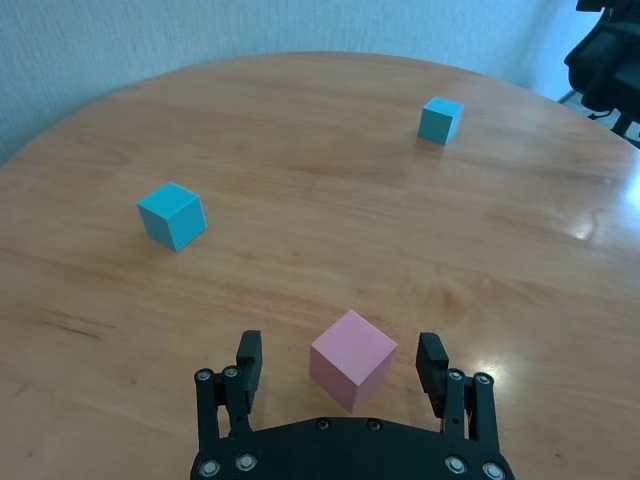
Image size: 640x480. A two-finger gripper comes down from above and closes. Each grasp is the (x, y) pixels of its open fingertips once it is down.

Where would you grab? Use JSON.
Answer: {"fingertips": [[116, 227], [233, 223]]}

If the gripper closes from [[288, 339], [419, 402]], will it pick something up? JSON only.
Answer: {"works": true}

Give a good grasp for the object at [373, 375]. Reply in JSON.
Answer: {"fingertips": [[313, 338], [391, 405]]}

